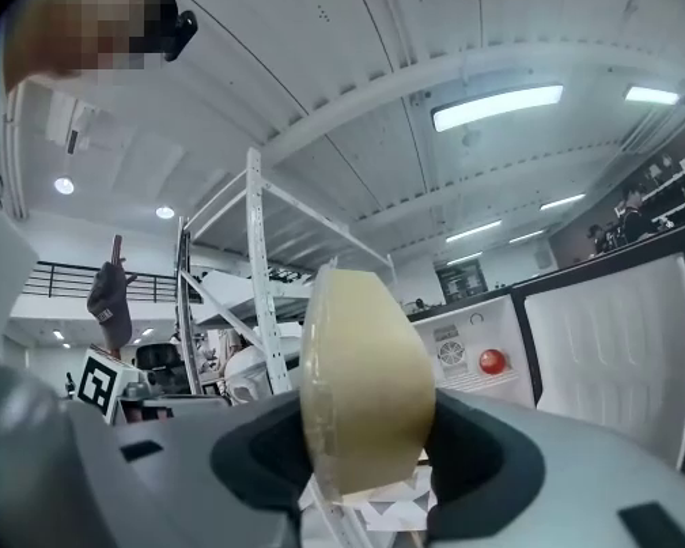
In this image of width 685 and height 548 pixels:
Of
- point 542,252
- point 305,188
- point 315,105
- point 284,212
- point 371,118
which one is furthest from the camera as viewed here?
point 542,252

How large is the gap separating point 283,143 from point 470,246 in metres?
4.464

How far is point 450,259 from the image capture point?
14.741ft

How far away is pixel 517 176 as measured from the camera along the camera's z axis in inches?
88.53

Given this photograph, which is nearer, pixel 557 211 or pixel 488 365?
pixel 488 365

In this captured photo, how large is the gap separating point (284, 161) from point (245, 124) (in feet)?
1.753

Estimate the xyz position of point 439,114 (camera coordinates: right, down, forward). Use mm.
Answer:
(659, -1185, 1195)

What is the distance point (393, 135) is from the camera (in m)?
1.768

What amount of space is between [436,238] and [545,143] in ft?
9.714

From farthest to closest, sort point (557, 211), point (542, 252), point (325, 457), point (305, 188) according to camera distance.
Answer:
point (542, 252)
point (557, 211)
point (305, 188)
point (325, 457)

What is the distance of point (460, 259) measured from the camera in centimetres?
435.7

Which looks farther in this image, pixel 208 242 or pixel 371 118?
pixel 371 118

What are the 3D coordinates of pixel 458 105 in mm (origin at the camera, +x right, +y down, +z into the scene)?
(775, -1240, 1104)

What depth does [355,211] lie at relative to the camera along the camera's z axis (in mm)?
3046

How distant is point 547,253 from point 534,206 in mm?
1268

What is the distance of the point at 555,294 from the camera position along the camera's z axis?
280 millimetres

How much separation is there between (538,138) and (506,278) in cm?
328.5

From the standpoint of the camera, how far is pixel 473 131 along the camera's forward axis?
1.308 m

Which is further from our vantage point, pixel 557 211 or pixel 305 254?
pixel 557 211

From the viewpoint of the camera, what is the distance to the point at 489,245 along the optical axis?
13.254 ft

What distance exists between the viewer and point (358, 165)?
2129 millimetres

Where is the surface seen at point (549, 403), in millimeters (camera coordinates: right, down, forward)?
(453, 288, 265)

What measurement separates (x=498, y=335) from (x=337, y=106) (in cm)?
174.7
